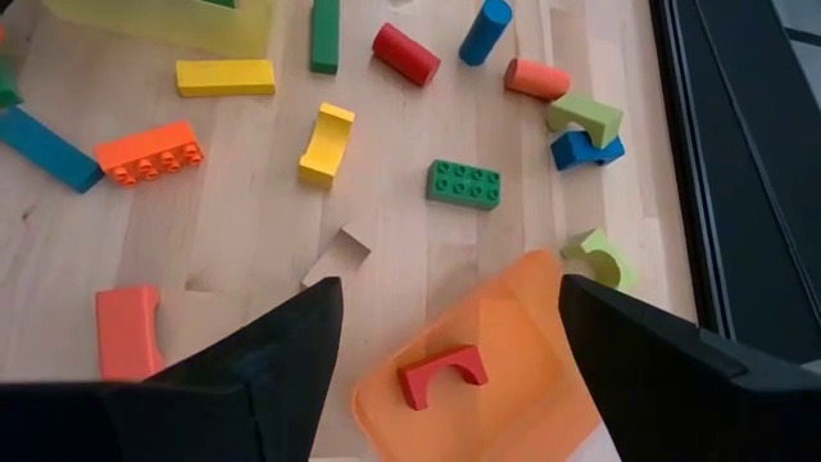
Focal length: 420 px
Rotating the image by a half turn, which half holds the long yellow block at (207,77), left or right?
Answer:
right
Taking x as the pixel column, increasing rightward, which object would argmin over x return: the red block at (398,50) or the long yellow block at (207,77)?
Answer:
the long yellow block
